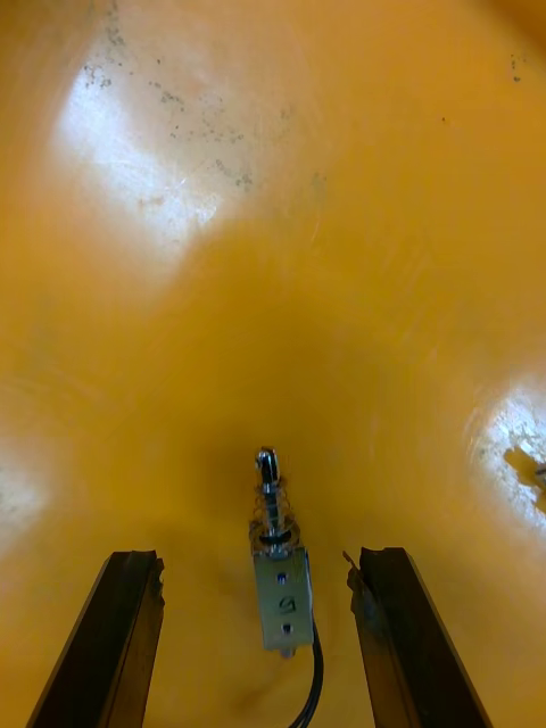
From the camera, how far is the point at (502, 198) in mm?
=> 115
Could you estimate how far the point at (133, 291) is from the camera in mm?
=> 111
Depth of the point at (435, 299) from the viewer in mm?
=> 118
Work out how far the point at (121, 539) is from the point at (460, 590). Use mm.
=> 103
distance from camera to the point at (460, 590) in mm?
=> 136
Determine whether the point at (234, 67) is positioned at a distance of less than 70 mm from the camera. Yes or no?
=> no
